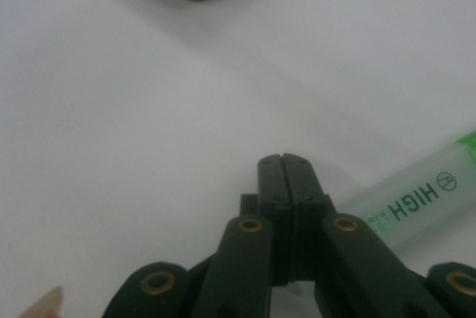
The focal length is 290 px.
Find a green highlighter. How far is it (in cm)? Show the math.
Position in the image: (452, 194)
Edge pixels: (437, 152), (468, 206)
Apparent span = √((468 − 437)² + (206 − 152)²) = 62 px
Real span ≈ 2.7 cm
Distance from the camera = focal length × real span / apparent span = 290 × 2.7 / 62 = 12.6 cm
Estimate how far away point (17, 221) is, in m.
0.134
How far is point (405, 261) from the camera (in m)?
0.102
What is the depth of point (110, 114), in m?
0.152
